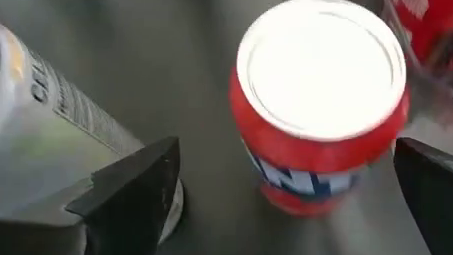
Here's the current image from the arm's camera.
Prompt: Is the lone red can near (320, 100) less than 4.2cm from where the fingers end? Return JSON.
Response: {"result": true}

